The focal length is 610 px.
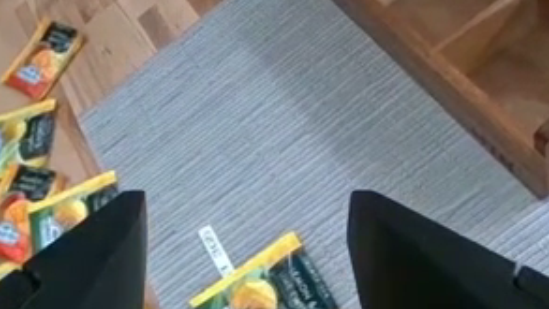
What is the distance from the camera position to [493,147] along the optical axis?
1.108 ft

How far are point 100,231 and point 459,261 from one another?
0.05 metres

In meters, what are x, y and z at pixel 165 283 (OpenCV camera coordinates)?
(-0.071, 0.082, 0.390)

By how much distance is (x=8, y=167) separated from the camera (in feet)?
1.60

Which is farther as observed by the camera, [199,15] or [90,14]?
[90,14]

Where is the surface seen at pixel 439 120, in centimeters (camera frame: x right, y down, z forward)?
(9.5, -2.1, 37.2)

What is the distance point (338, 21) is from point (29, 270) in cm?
38.5

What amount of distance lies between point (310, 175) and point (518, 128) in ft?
0.42

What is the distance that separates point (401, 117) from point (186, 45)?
0.19 metres

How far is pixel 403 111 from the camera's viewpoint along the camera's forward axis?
0.38m

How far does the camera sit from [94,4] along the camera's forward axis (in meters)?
0.55

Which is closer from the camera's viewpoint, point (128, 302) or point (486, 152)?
point (128, 302)

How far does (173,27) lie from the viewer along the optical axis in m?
0.49

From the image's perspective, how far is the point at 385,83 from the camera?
15.64 inches

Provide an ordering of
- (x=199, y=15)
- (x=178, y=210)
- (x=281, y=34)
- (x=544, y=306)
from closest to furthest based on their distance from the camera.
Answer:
(x=544, y=306) < (x=178, y=210) < (x=281, y=34) < (x=199, y=15)

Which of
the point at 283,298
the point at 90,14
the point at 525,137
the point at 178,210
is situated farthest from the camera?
the point at 90,14

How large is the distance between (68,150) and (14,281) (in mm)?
428

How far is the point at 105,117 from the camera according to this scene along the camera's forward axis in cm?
47.7

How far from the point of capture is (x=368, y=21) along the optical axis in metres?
0.40

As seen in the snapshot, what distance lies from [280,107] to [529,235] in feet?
0.56

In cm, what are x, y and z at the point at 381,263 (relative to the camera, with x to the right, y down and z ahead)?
(1.5, 1.6, 9.4)

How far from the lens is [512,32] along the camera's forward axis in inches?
13.86

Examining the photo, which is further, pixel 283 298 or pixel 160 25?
pixel 160 25
